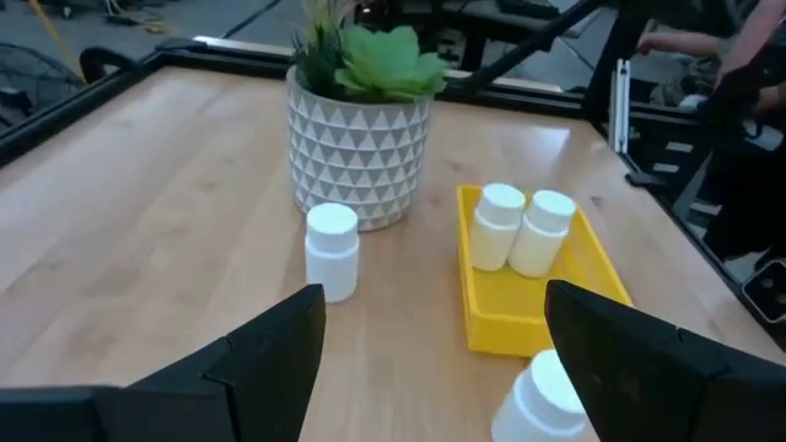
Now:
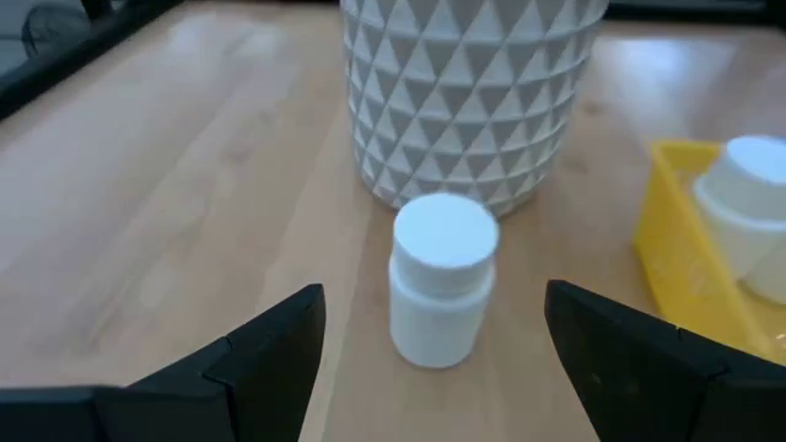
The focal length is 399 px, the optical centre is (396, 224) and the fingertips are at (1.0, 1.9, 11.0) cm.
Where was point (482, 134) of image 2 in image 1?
[362, 176]
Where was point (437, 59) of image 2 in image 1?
[336, 136]
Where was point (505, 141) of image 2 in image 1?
[376, 181]
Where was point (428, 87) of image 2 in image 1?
[332, 149]
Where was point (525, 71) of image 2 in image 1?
[382, 144]
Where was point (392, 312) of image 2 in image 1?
[306, 268]
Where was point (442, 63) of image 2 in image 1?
[339, 138]
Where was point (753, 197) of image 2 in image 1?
[495, 213]
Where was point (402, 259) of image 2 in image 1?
[310, 233]
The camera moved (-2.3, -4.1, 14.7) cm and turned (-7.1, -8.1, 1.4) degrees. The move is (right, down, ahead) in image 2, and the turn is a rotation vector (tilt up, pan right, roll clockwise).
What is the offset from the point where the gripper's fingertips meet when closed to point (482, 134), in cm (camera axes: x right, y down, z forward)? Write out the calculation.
Match in image 1: (362, 176)
Lens distortion: small
Without the rotation = (362, 176) rotated by (7.1, 8.1, -1.4) degrees = (417, 125)
Shift in x = 417 − 482 = -65 px
Pixels from centre = 417 − 396 = 21 px
Depth = (focal length × move right − pixels from centre × move ahead) / shift = (399 × (-2.3) − 21 × 14.7) / (-65) = (-917.7 − 308.7) / (-65) = -1226.4 / (-65) = 18.9 cm
Right of the camera = (x − centre x) × depth / focal length = (482 − 396) × 18.9 / 399 = 4.1 cm
Down from the camera = (y − centre y) × depth / focal length = (134 − 224) × 18.9 / 399 = -4.3 cm
Offset = (right, down, depth) − fingertips = (4.1, -4.3, 18.9) − (1.0, 1.9, 11.0) = (3.1, -6.2, 7.9) cm
Would closing now pinch that exact spot? no
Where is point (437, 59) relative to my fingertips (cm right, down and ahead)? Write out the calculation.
Match in image 1: (336, 136)
Lens distortion: small
Without the rotation = (336, 136) rotated by (7.1, 8.1, -1.4) degrees = (389, 85)
Shift in x = 389 − 437 = -48 px
Pixels from centre = 389 − 396 = -7 px
Depth = (focal length × move right − pixels from centre × move ahead) / shift = (399 × (-2.3) − (-7) × 14.7) / (-48) = (-917.7 − (-102.9)) / (-48) = -814.8 / (-48) = 17.0 cm
Right of the camera = (x − centre x) × depth / focal length = (437 − 396) × 17.0 / 399 = 1.7 cm
Down from the camera = (y − centre y) × depth / focal length = (59 − 224) × 17.0 / 399 = -7.0 cm
Offset = (right, down, depth) − fingertips = (1.7, -7.0, 17.0) − (1.0, 1.9, 11.0) = (0.7, -8.9, 6.0) cm
Would closing now pinch that exact spot? no
